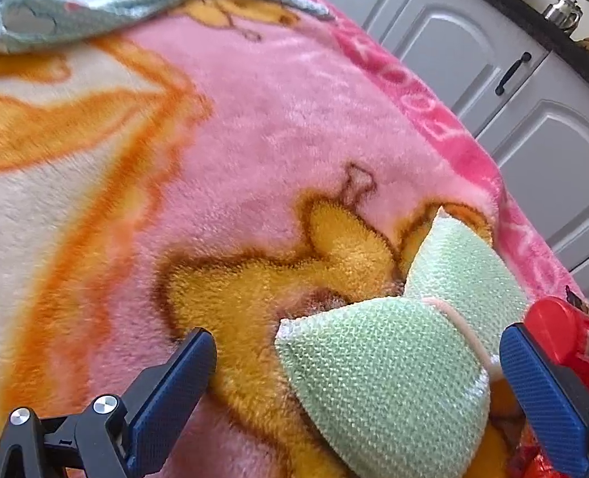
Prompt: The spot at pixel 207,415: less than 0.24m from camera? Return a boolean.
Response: True

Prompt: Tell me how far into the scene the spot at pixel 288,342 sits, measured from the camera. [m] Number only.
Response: 0.113

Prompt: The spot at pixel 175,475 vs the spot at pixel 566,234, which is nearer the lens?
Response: spot at pixel 175,475

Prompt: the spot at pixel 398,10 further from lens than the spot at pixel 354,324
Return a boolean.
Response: True

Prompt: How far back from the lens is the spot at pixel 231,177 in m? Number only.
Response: 0.168

